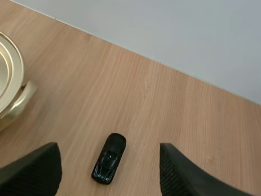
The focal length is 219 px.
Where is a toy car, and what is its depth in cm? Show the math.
Location: (109, 161)
Endpoints: (99, 183), (119, 134)
Size in the image = √((119 − 99)² + (183 − 134)²) = 53 px
Physical size ≈ 6.8 cm
Depth = focal length × physical size ÷ size in the image = 219 × 6.8 ÷ 53 = 28.1 cm
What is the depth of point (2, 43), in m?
0.27
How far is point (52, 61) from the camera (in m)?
0.37
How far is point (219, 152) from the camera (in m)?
0.36
